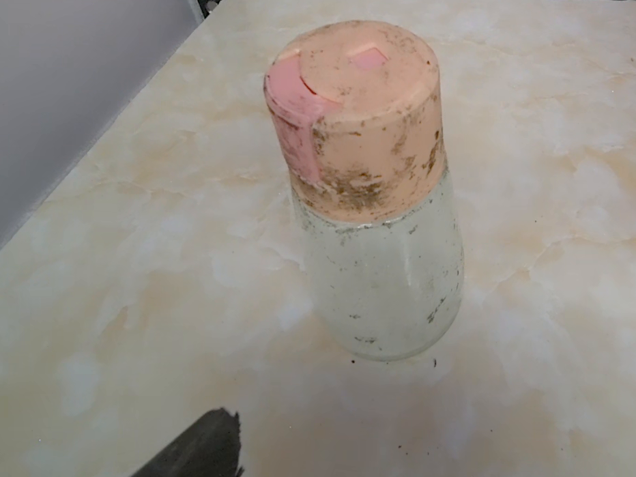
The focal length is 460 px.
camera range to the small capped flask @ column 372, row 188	0.111 m
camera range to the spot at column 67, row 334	0.223 m
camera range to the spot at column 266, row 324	0.204 m
